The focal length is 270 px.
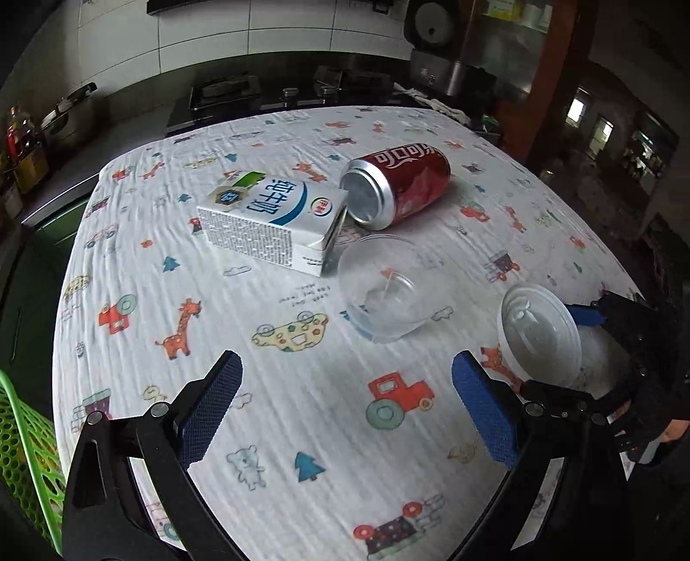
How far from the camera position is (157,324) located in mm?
158

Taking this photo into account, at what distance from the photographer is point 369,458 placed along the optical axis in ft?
0.414

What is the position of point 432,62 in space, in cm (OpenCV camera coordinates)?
(28.7, -73.4, 64.8)

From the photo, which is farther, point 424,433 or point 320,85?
point 320,85

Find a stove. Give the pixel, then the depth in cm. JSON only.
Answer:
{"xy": [224, 89], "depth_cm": 51.8}

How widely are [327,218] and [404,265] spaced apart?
3.10 inches

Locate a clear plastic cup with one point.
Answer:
(382, 287)

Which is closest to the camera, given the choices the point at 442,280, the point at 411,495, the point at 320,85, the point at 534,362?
the point at 411,495

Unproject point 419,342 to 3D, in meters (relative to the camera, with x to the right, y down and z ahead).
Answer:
(0.050, 0.045, 0.177)

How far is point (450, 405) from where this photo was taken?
15.0 cm

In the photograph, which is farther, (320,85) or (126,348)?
(320,85)

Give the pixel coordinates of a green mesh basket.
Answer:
[24,466]

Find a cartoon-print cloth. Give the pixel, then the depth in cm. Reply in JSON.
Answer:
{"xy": [276, 328], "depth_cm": 17.2}

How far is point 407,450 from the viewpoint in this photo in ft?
0.429

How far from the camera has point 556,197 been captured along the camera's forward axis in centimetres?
38.2

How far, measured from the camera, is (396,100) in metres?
0.701

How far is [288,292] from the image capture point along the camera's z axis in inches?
7.50

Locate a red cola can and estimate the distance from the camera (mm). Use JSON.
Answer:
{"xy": [395, 186], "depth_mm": 196}

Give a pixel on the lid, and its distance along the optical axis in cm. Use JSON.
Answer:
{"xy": [537, 335], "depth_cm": 17.2}

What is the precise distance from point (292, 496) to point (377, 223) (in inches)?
8.19

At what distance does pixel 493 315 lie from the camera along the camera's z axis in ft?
0.648

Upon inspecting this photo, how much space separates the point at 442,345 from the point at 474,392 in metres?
0.092

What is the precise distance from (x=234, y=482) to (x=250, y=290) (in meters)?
0.133
